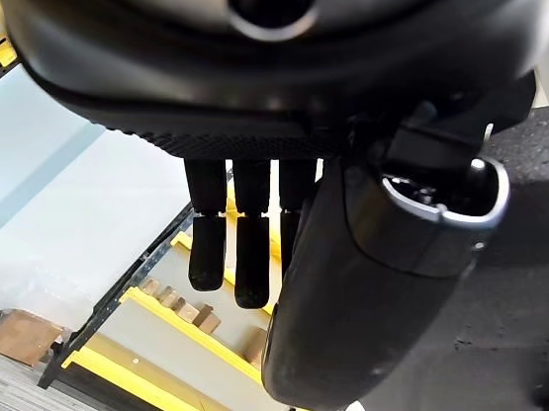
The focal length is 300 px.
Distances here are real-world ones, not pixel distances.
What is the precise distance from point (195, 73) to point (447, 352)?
0.124 meters

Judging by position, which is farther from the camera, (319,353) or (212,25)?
(319,353)

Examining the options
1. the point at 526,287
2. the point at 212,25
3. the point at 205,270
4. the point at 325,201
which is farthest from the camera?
the point at 205,270

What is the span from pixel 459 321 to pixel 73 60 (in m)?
0.126

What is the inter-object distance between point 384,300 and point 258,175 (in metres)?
0.082

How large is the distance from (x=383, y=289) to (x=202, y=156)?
0.061 meters

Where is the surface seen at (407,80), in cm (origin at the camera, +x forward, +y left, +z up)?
(5.1, -2.2, 2.1)

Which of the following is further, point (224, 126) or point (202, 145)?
point (202, 145)

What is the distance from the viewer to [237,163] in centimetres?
13.1

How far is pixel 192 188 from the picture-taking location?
0.139 meters

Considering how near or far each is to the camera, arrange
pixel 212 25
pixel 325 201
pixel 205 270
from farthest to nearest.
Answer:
pixel 205 270, pixel 325 201, pixel 212 25

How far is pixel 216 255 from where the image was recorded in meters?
0.140

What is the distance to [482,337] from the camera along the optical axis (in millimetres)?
101

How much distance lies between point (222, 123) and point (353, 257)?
39mm

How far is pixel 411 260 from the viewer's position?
2.37 inches

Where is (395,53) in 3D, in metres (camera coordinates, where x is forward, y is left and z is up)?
(0.048, -0.019, 0.024)

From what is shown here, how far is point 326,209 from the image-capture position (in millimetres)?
67

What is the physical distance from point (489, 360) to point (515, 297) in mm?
32

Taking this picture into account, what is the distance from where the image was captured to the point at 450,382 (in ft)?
0.381

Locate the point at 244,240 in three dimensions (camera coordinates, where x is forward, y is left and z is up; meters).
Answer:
(0.140, 0.014, -0.017)

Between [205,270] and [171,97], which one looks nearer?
[171,97]

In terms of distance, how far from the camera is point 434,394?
121 millimetres

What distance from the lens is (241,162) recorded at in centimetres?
12.9
